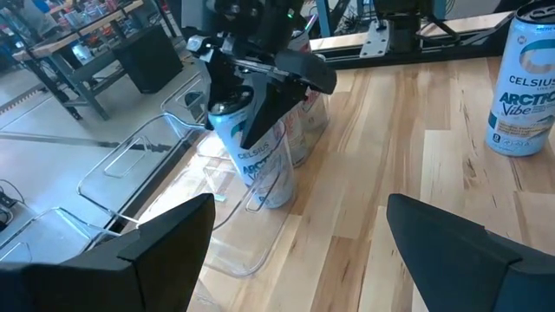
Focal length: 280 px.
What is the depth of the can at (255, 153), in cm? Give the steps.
Actual size ≈ 6.7 cm
Opposite edges: (234, 165), (285, 137)
Size in the image = sqrt((285 - 234)^2 + (165 - 137)^2) = 58 px
Distance = focal length * actual size / size in the image = 280 * 6.7 / 58 = 32.3 cm
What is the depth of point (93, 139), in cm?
289.9
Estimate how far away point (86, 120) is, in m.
3.314
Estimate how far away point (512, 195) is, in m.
0.296
